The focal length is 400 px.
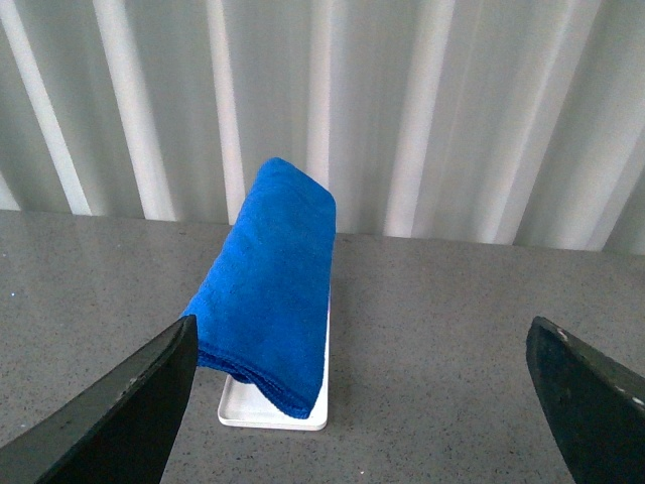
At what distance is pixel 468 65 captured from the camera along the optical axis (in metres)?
0.56

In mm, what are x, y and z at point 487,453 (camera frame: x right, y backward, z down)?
(154, -371, 191)

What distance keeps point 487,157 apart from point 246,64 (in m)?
0.40

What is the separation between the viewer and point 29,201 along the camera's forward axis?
29.43 inches

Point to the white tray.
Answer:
[273, 409]

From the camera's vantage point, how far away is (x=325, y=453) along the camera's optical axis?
36.5 centimetres

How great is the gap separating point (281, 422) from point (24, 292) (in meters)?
0.41

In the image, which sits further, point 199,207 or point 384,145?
point 199,207

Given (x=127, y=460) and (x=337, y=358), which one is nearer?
(x=127, y=460)

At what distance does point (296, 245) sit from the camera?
15.96 inches

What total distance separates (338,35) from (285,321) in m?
0.40

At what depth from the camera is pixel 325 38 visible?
53.8 centimetres

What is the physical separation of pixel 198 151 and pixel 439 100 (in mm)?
395

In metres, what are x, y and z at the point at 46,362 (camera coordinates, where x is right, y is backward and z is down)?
(-0.303, -0.438, 0.126)

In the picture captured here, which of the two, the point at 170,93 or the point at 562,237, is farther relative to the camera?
the point at 562,237

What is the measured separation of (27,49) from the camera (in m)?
0.57

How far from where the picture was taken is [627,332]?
0.53m

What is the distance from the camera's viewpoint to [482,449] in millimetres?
375
